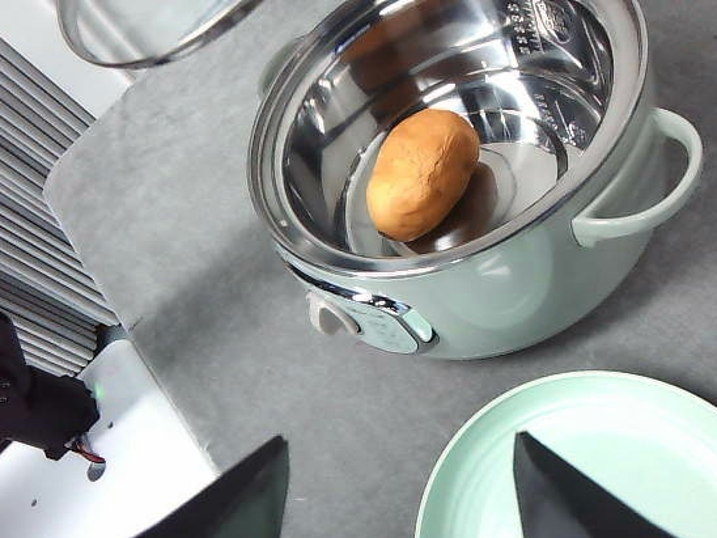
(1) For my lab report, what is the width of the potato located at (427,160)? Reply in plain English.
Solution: I'd put it at 6.0 cm.
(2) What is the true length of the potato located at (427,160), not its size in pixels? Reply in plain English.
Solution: About 8.7 cm.
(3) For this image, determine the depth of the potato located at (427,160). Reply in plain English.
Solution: 36.4 cm.
